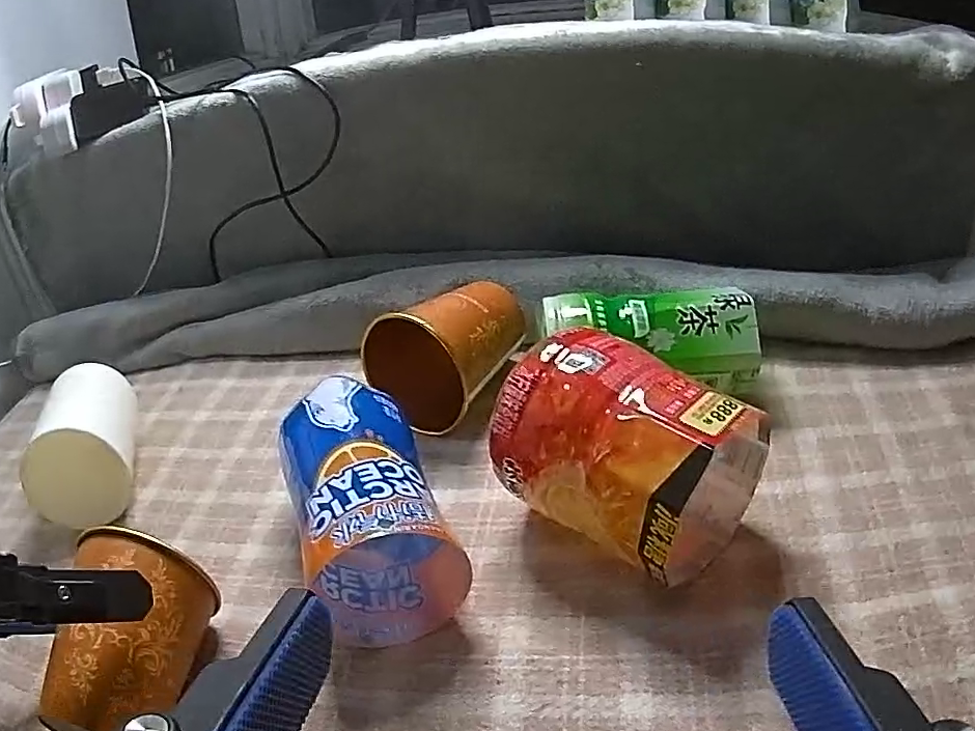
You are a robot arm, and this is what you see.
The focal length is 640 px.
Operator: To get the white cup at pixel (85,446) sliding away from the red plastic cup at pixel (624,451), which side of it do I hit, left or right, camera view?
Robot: Right.
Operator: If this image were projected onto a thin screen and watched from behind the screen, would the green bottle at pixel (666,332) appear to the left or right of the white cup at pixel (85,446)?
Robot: Left.
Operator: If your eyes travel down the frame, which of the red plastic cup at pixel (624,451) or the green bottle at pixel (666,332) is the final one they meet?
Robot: The red plastic cup.
